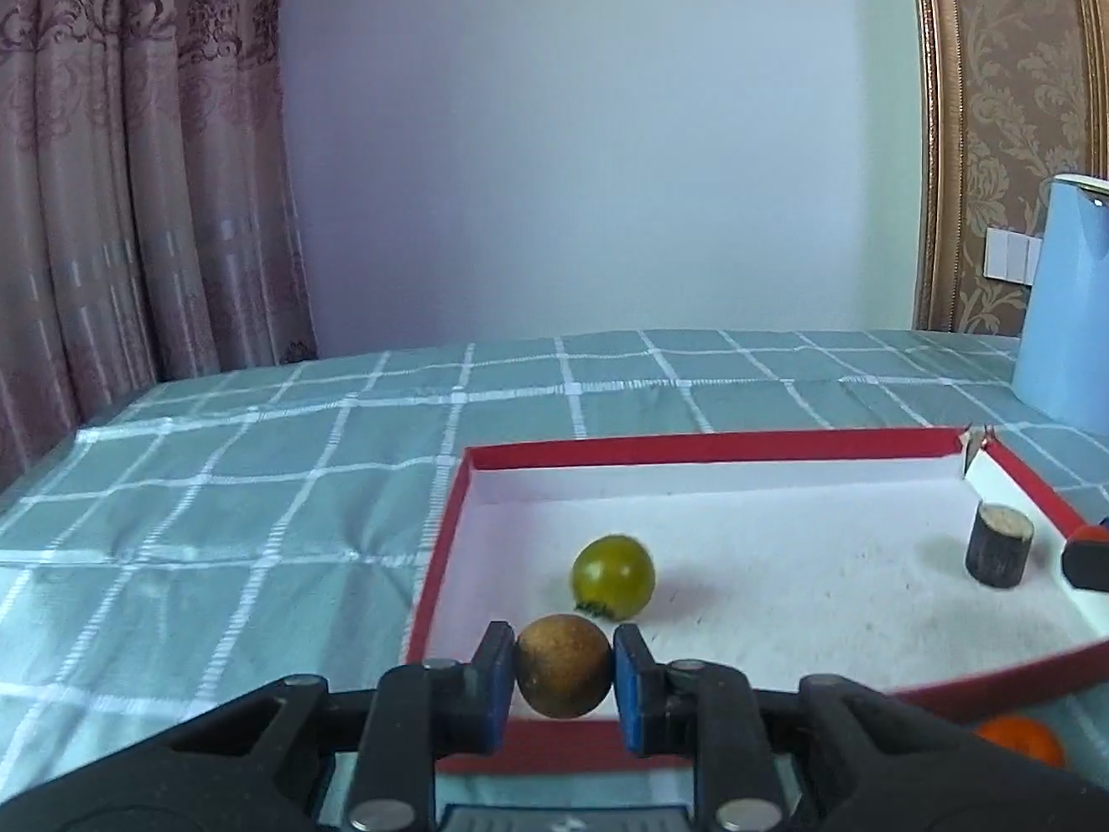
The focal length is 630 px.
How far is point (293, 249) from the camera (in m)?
1.19
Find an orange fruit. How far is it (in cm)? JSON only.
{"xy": [1025, 735], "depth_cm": 15.2}
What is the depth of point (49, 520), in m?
0.35
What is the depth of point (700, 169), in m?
1.01
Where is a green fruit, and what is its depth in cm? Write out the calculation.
Location: (615, 569)
Edges: (613, 534), (613, 621)
Size in the image = 621 − 534 = 87 px
True size ≈ 3.6 cm
Depth = focal length × true size ÷ size in the image = 630 × 3.6 ÷ 87 = 26.1 cm
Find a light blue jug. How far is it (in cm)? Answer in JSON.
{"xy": [1085, 353], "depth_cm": 41.4}
